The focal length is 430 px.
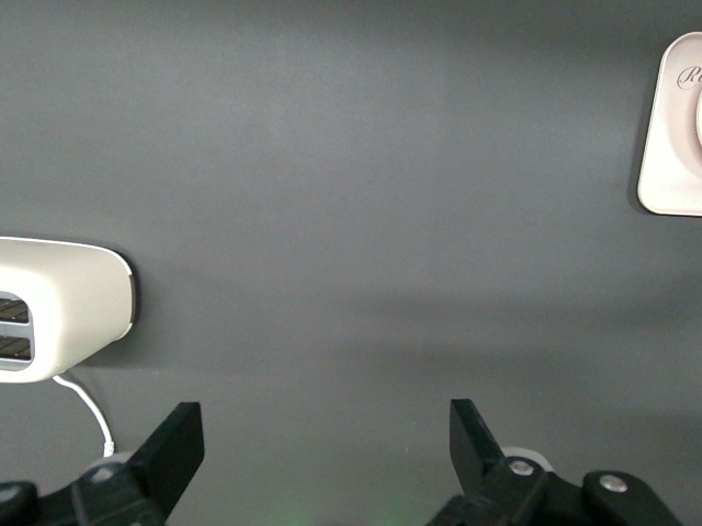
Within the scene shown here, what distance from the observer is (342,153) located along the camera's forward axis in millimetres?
557

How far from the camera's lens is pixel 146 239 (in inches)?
22.93

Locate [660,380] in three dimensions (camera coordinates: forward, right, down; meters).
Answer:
(0.613, 0.446, 0.165)

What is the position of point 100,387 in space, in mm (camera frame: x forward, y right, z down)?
(627, -378, 178)

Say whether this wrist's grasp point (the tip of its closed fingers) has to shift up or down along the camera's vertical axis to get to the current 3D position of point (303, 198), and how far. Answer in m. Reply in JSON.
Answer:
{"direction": "up", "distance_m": 0.154}

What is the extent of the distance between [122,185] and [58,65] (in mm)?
165

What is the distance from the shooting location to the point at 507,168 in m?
0.56

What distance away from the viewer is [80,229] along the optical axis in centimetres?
58.0

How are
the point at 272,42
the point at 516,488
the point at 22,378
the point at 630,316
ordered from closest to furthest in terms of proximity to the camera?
the point at 516,488 < the point at 22,378 < the point at 272,42 < the point at 630,316

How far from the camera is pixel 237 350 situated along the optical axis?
24.13 inches

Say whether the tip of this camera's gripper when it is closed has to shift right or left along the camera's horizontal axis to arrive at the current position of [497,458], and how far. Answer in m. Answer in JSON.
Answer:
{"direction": "right", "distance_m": 0.049}

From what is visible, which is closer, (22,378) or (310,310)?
(22,378)

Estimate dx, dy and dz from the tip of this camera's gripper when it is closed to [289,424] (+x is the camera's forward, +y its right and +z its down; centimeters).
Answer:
(47.1, -8.8, 17.3)

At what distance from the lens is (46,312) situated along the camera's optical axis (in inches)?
17.30

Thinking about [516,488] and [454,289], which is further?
[454,289]

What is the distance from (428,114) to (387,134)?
57 mm

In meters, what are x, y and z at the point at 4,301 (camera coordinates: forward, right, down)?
(0.486, -0.403, 0.039)

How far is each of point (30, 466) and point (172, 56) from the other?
0.65m

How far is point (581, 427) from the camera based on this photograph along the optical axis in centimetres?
62.9

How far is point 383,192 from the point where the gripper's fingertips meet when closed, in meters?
0.44

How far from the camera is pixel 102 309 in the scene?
1.686 ft

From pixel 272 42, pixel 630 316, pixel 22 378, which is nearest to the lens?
pixel 22 378

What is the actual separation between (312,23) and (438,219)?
295 mm

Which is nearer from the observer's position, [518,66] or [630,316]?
[518,66]

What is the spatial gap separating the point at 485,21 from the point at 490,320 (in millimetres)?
389

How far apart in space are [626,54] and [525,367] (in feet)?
1.41

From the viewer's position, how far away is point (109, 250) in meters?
0.57
